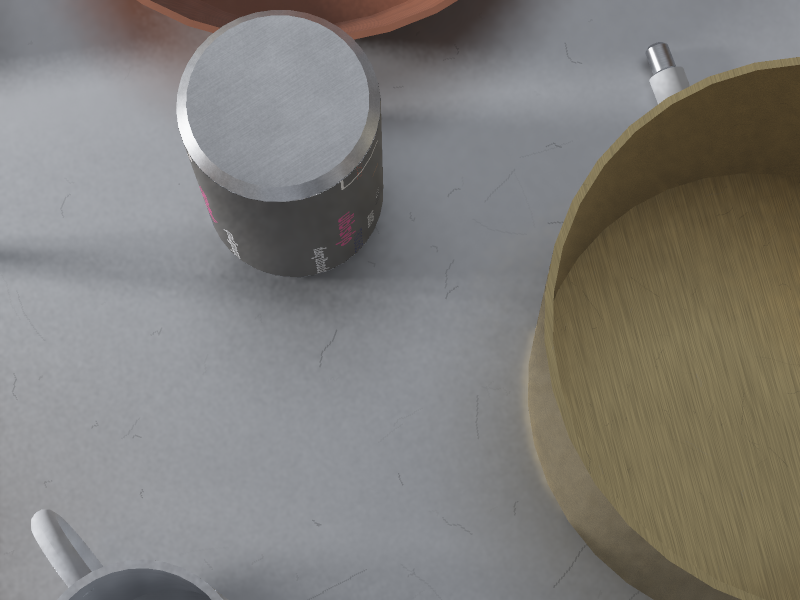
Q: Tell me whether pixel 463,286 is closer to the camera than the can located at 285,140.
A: nope
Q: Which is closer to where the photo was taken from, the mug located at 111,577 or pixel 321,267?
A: the mug located at 111,577
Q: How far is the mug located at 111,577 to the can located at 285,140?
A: about 16.6 cm
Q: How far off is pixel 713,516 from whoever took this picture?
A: about 66.4 cm
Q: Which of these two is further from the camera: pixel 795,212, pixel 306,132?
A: pixel 795,212
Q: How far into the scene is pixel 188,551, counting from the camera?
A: about 66.4 cm
